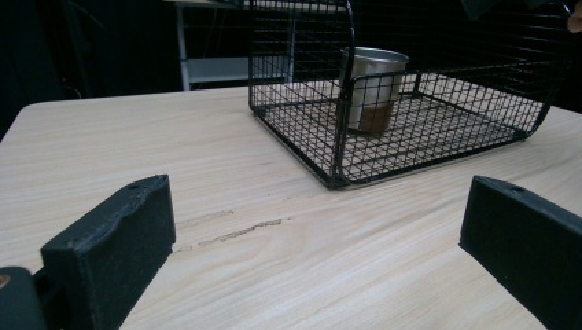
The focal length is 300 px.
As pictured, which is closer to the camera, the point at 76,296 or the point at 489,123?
the point at 76,296

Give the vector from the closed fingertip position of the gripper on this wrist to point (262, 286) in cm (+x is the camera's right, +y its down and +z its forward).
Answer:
(-2.6, 6.4, 6.2)

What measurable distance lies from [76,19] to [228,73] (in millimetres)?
791

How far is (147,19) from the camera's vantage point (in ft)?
5.598

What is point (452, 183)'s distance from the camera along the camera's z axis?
11.28 inches

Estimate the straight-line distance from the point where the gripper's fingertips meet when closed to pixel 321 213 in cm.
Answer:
12.8

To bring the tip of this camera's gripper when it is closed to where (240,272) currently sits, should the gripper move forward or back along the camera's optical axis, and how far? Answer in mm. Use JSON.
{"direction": "forward", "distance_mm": 70}

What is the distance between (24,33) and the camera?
129.3cm

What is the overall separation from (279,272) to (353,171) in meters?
0.143

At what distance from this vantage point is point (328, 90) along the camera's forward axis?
0.536 metres

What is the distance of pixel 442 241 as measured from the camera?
8.52 inches

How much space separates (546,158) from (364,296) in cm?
31.9

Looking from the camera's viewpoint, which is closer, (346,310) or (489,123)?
(346,310)

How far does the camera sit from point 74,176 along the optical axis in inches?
10.35

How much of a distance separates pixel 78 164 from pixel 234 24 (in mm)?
2004

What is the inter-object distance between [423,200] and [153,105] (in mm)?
373

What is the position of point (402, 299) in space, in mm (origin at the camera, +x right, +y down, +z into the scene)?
(65, 78, 173)

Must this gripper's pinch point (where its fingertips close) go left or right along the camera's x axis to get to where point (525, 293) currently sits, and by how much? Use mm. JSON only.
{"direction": "right", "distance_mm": 45}

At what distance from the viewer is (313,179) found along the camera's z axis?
0.280 meters

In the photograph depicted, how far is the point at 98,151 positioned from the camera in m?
0.303

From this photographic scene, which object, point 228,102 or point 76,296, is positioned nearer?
point 76,296

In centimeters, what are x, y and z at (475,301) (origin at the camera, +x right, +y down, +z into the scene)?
(10.9, 8.0, 17.4)

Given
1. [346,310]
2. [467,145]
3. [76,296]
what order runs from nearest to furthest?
[76,296]
[346,310]
[467,145]

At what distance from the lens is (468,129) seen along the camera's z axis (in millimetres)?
408

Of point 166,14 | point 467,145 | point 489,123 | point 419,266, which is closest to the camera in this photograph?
point 419,266

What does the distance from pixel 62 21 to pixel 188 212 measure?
1728 millimetres

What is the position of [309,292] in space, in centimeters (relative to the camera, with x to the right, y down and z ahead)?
(1.1, 7.4, 17.4)
